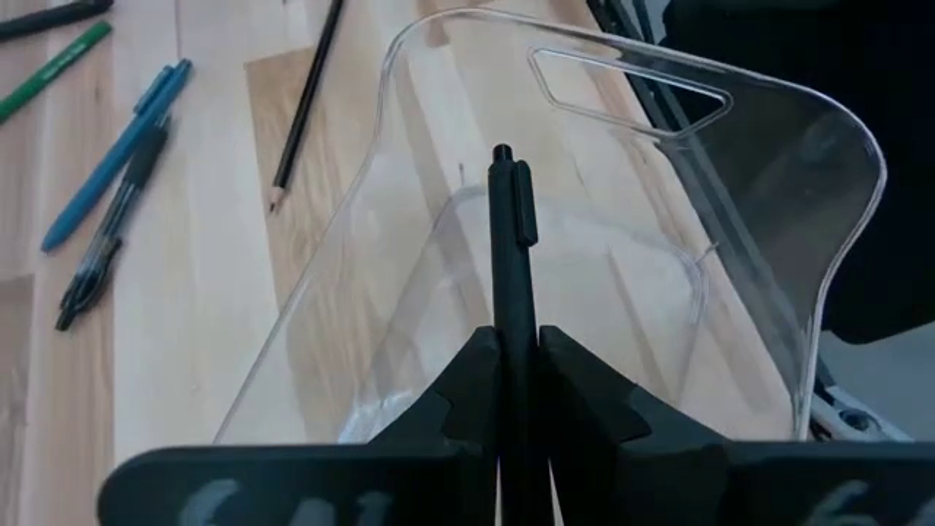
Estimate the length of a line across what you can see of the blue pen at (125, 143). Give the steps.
Physical span ≈ 14.2 cm
Edges: (50, 251), (184, 61)
Span in the image = sqrt((184 - 50)^2 + (251 - 61)^2) = 232 px
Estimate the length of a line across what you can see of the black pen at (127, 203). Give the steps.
Physical span ≈ 13.6 cm
Edges: (65, 329), (169, 120)
Span in the image = sqrt((169 - 65)^2 + (329 - 120)^2) = 233 px
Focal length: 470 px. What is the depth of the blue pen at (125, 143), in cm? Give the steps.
Depth = focal length * physical span / span in the image = 470 * 14.2 / 232 = 28.8 cm
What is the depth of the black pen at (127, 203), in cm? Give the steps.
Depth = focal length * physical span / span in the image = 470 * 13.6 / 233 = 27.4 cm
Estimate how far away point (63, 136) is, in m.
0.299
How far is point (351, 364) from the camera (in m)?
0.242
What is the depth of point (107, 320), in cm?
25.4
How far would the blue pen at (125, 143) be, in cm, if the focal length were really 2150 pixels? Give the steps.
Depth = focal length * physical span / span in the image = 2150 * 14.2 / 232 = 131.6 cm
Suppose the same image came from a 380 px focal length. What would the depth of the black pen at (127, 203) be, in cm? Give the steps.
Depth = focal length * physical span / span in the image = 380 * 13.6 / 233 = 22.2 cm
